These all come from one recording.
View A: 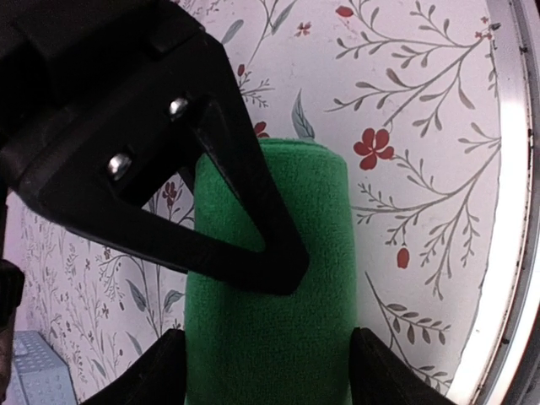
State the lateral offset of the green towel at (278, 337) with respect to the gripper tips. right 0.3 cm
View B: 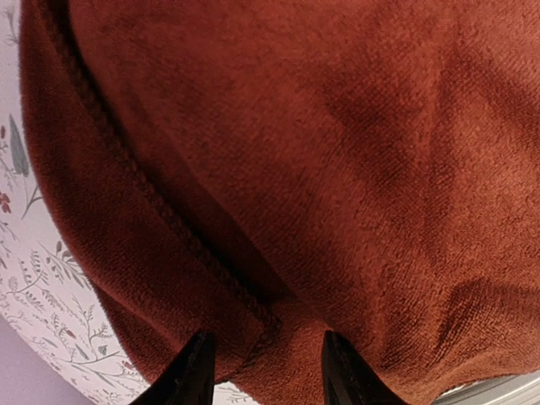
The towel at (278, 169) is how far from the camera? 8.1 cm
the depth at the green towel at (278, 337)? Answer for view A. 8.6 cm
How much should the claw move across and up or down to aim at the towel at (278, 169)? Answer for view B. right 0.3 cm / up 6.0 cm
